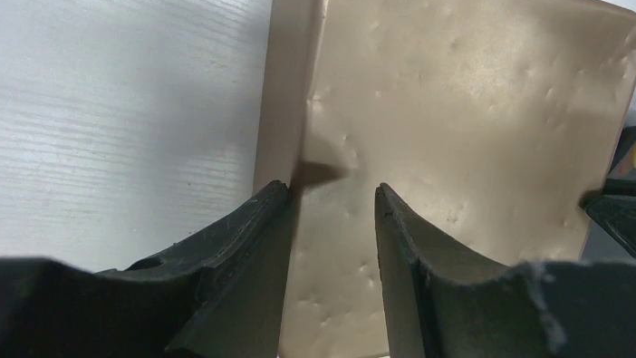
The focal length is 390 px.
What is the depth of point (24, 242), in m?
0.173
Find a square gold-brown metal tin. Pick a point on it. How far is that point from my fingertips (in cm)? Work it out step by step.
Where the fingertips would meet: at (330, 190), depth ≈ 14.9 cm
Square gold-brown metal tin: at (454, 70), depth ≈ 15.9 cm
Forward = object depth - fingertip depth = 15.9 - 14.9 = 1.0 cm
Right of the fingertips ≈ 5.0 cm
Down from the fingertips ≈ -4.7 cm
Total distance = sqrt(forward^2 + right^2 + down^2) = sqrt(1.0^2 + 5.0^2 + (-4.7)^2) = 6.9 cm
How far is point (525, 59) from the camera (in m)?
0.171
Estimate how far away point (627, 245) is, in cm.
20.7
